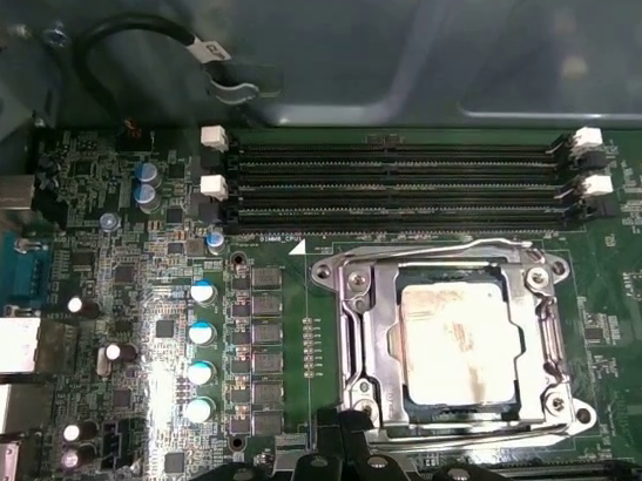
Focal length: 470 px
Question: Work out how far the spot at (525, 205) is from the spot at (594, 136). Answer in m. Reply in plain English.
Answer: Straight line: 0.036m.

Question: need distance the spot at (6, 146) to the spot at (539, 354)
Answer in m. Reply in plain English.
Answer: The distance is about 0.208m.

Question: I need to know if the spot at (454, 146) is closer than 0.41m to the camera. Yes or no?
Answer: yes

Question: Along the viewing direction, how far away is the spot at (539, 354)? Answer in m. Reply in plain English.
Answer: Approximately 0.170m.

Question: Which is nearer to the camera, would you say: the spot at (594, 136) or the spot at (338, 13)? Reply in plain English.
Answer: The spot at (338, 13), it seems.

